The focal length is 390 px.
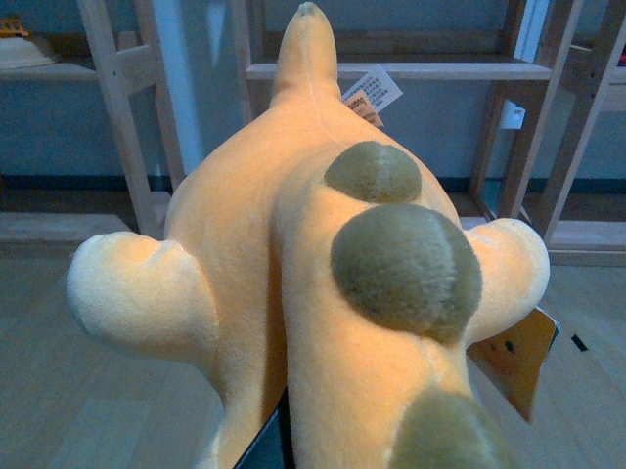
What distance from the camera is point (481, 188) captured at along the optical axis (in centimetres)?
124.4

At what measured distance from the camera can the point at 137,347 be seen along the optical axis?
0.119m

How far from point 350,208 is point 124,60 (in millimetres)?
975

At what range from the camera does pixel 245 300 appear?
0.376 feet

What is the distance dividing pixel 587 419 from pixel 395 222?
2.693 ft

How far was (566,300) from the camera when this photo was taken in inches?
34.67

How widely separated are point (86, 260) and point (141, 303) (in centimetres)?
2.6

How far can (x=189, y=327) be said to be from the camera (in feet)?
0.386

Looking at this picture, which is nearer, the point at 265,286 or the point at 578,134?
the point at 265,286

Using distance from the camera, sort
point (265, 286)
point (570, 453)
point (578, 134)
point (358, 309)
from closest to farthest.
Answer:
point (358, 309)
point (265, 286)
point (570, 453)
point (578, 134)

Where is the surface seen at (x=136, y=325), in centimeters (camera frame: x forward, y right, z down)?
(11.7, -5.3, 2.6)

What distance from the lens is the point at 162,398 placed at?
71.6 cm

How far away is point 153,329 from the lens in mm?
116

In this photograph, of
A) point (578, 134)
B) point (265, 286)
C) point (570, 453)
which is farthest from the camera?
point (578, 134)

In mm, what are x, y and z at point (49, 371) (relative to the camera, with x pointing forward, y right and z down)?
(751, -512, 260)

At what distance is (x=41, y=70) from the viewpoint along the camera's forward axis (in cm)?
85.9

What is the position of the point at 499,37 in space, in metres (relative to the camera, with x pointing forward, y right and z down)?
(1.001, 0.486, -0.523)

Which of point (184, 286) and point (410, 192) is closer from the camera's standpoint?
point (410, 192)

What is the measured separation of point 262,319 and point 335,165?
5.4 centimetres

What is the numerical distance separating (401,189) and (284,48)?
0.518 feet

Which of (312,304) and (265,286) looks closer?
(312,304)

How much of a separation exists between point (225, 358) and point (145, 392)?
0.721 metres

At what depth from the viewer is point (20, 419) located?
66.3 centimetres
